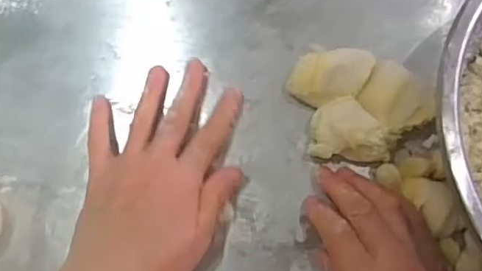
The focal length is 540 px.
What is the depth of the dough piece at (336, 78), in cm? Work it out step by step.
Endpoints: (286, 88), (376, 62)
True size ≈ 7.4 cm
Size in the image = √((376 - 286)² + (88 - 62)²) = 94 px
Distance from the camera = focal length × true size / size in the image = 540 × 7.4 / 94 = 42.5 cm
